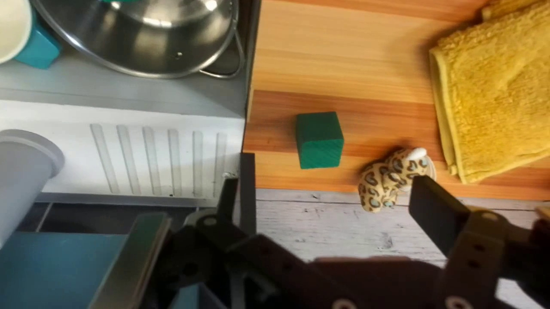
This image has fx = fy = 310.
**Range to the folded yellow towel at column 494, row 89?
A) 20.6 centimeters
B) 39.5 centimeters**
A

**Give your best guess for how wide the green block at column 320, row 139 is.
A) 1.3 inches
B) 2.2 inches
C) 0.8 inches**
A

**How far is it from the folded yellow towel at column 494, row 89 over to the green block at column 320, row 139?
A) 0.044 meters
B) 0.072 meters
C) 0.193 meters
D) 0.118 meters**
D

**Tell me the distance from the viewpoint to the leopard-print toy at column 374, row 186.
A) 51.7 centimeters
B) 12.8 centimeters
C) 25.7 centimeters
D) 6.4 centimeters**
C

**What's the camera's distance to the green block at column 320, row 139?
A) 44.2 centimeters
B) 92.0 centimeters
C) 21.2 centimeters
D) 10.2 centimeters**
C

